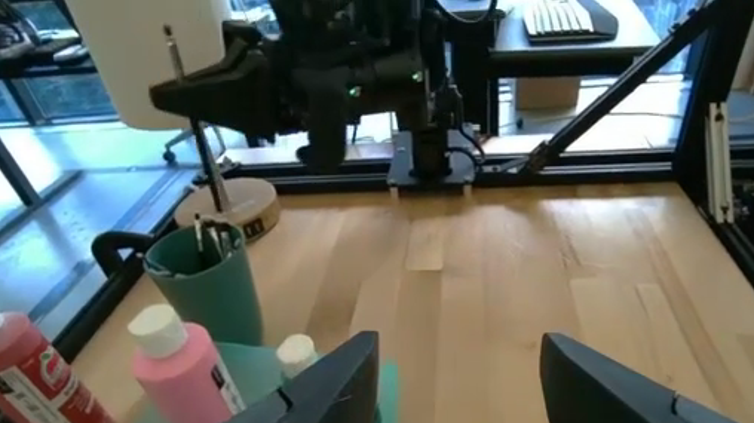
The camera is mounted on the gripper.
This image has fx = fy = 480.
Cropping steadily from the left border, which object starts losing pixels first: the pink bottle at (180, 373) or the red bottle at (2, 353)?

the red bottle

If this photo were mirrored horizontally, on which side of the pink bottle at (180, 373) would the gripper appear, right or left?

left

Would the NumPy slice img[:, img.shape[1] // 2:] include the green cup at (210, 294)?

no

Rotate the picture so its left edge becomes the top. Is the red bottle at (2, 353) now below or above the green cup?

above

